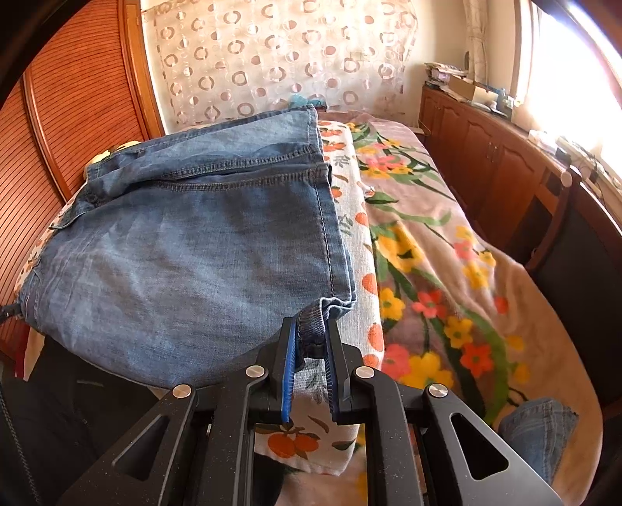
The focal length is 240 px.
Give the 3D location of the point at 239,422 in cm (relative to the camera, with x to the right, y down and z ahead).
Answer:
(-1.8, 4.2, 5.2)

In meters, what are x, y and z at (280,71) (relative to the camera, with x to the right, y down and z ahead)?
(-0.225, -1.554, 1.482)

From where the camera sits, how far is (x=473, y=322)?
1.257 feet

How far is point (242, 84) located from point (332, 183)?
78.78 inches

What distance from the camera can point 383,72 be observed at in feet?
4.577

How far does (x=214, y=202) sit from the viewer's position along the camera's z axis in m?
0.223

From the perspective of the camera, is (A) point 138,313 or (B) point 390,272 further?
(B) point 390,272

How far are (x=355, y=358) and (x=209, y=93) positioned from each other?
230.7cm

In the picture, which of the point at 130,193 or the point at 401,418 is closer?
the point at 401,418

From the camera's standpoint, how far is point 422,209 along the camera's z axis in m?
0.611

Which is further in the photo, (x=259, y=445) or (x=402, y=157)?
(x=402, y=157)

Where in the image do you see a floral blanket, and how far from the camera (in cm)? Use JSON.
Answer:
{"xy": [447, 273], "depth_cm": 46.1}

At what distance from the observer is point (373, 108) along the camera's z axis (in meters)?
1.650

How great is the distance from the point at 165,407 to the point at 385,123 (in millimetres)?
1472

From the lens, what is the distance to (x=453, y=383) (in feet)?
1.064

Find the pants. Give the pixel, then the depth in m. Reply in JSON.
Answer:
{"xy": [187, 253], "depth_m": 0.182}

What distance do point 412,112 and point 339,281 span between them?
2.158 m

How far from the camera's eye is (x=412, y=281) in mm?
461

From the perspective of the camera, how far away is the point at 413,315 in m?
0.415
